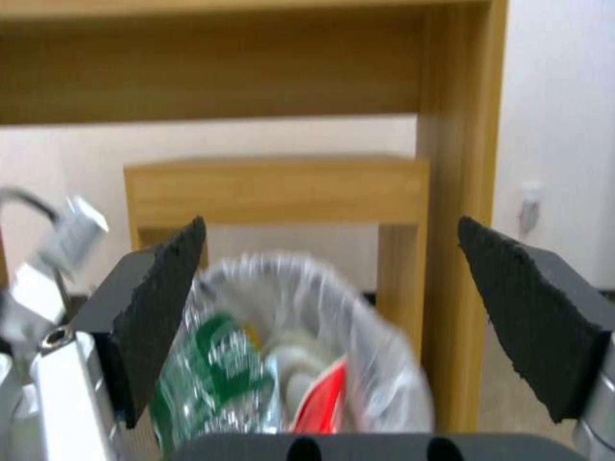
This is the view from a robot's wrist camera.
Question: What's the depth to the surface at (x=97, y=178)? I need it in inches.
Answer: 45.7 in or so.

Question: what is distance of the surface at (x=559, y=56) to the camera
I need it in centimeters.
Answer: The surface at (x=559, y=56) sits about 110.5 cm away.

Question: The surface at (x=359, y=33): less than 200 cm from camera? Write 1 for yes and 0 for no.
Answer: 1

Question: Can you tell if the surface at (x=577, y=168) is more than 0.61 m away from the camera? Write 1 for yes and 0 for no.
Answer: 1

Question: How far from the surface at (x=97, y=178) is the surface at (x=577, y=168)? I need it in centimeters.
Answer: About 183.3 cm apart.

